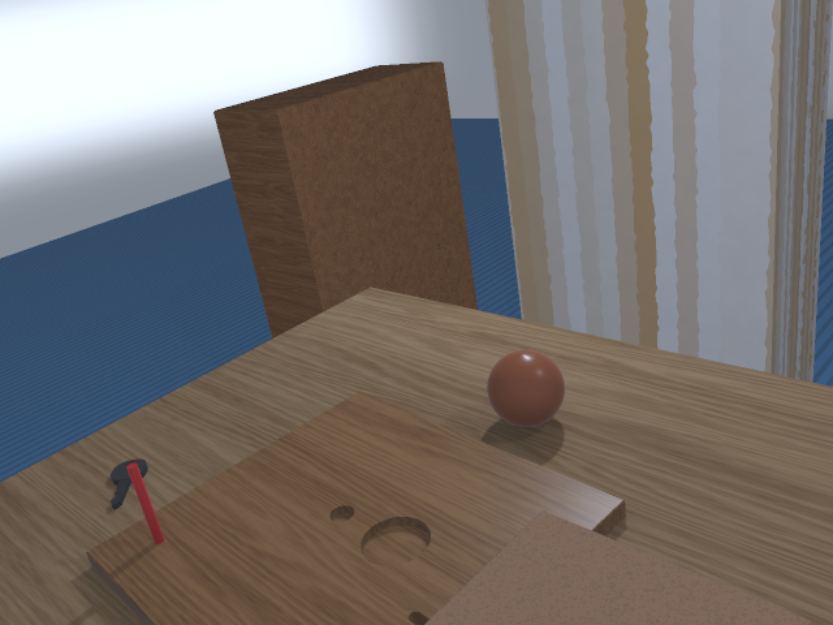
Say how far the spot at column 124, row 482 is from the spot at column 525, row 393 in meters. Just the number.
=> 0.232
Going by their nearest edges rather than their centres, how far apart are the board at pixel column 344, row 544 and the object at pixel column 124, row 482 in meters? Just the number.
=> 0.035
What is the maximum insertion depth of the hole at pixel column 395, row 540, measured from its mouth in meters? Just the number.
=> 0.005
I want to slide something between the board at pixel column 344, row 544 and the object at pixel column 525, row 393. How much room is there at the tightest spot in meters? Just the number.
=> 0.020
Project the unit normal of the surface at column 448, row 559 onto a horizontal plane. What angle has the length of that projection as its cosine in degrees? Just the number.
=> 90
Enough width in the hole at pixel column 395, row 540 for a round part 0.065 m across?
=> No.
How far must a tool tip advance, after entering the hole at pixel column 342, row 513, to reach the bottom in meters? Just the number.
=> 0.004
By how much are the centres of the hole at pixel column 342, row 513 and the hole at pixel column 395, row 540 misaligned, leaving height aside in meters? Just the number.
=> 0.036
